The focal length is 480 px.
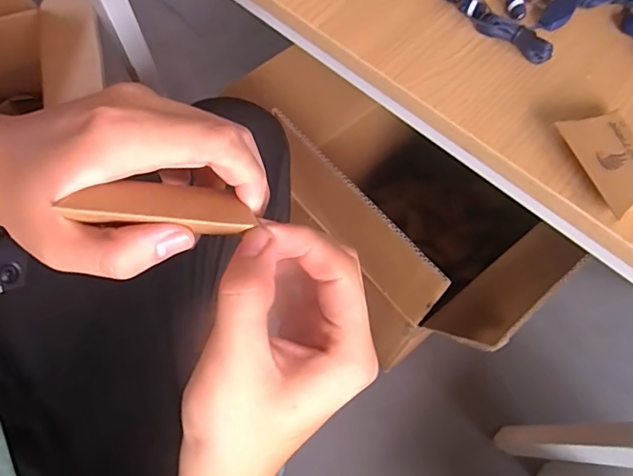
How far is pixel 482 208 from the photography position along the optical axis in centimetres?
102.1

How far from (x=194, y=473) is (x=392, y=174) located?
809mm

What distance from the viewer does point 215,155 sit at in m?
0.192

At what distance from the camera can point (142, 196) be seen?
20.2cm

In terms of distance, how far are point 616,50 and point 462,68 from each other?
117 millimetres

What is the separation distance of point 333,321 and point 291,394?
0.110 ft

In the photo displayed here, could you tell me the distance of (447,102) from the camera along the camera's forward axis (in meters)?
0.342

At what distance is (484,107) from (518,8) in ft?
0.291

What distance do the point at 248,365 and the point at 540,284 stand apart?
0.434 m

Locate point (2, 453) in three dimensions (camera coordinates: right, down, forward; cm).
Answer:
(-21.3, 14.5, 32.5)

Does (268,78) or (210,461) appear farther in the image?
(268,78)

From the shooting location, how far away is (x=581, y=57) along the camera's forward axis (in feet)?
1.174

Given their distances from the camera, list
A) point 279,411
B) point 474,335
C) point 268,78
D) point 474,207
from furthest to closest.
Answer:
1. point 474,207
2. point 268,78
3. point 474,335
4. point 279,411

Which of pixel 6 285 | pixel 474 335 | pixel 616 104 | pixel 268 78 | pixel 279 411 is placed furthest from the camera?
pixel 268 78

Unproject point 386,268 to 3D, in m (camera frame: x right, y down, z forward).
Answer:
(0.084, 0.036, 0.573)

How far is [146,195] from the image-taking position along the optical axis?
20.3 centimetres

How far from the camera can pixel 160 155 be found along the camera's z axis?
0.618 feet

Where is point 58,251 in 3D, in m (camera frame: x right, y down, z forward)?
(-0.101, 0.005, 0.191)

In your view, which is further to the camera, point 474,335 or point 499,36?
point 474,335

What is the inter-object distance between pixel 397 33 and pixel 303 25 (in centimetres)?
7.1

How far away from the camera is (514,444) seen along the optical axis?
80.2cm

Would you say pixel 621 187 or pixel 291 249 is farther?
pixel 621 187

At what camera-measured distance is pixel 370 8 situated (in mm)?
375
